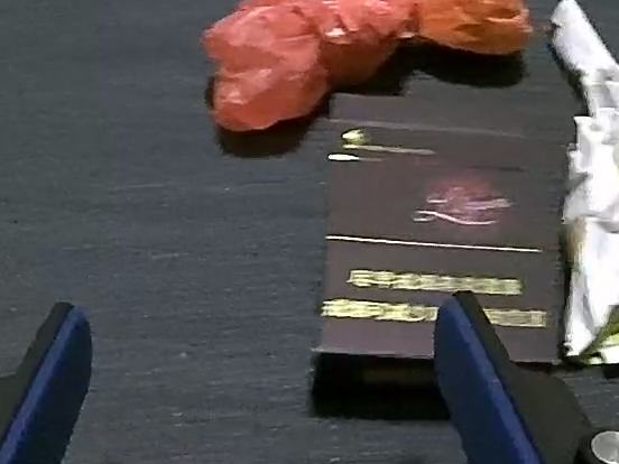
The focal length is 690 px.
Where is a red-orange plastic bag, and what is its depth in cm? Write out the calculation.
Location: (266, 50)
Opposite edges: (215, 65), (322, 47)
Apparent size = √((322 − 215)² + (65 − 47)²) = 109 px
True size ≈ 3.3 cm
Distance = focal length × true size / apparent size = 690 × 3.3 / 109 = 20.9 cm
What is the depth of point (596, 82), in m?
0.212
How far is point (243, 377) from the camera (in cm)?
14.6
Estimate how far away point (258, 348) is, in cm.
15.1
